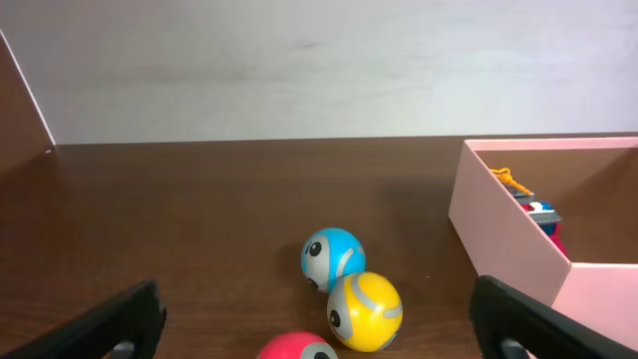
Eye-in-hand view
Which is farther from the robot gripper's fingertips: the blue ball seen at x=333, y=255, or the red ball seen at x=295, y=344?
blue ball
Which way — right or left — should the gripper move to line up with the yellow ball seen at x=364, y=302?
right
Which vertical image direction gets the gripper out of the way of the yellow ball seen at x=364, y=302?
up
